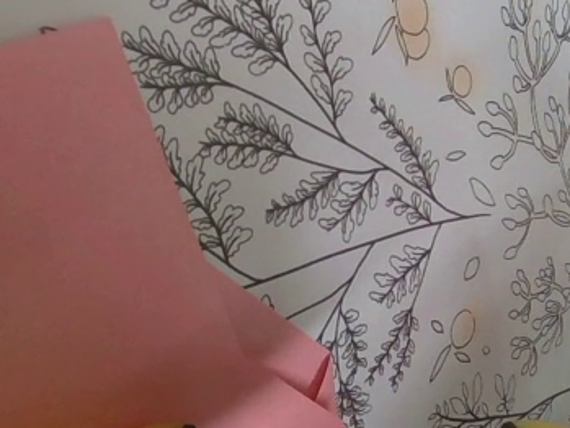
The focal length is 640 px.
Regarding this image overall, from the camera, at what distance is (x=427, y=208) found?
5.14 inches

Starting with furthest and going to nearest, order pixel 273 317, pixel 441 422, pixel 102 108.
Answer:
pixel 441 422, pixel 273 317, pixel 102 108

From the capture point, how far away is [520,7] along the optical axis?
14.6 centimetres

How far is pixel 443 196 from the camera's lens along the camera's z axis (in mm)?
133

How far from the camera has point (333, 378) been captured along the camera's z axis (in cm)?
11.8

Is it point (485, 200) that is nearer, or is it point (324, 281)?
point (324, 281)

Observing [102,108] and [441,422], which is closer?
[102,108]

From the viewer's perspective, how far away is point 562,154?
0.163 metres

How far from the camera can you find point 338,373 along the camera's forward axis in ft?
0.389

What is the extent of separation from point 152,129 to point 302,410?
5.6 cm

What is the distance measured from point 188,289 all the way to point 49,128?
0.030 m

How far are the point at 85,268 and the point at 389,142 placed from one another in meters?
0.062

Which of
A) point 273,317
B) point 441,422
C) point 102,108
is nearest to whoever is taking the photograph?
point 102,108

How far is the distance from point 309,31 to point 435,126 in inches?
1.46

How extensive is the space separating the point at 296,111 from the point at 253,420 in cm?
5.2

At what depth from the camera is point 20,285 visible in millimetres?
82

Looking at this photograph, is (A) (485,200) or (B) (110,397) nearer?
(B) (110,397)

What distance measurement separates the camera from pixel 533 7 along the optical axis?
0.149 metres

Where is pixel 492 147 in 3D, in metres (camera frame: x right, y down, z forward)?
(0.048, -0.015, 0.143)

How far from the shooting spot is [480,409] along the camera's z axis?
149mm

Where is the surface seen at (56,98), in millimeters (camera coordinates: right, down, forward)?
(-29, -15, 83)

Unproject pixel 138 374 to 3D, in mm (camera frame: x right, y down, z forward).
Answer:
(-21, 23, 92)

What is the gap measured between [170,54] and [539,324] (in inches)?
4.74
